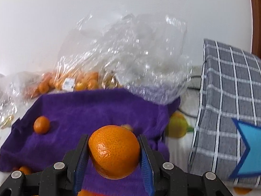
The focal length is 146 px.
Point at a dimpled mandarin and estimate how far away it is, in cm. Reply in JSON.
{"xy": [114, 152], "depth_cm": 9.1}
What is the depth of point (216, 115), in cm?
20.4
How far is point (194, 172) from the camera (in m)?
0.152
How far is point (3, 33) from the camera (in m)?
0.483
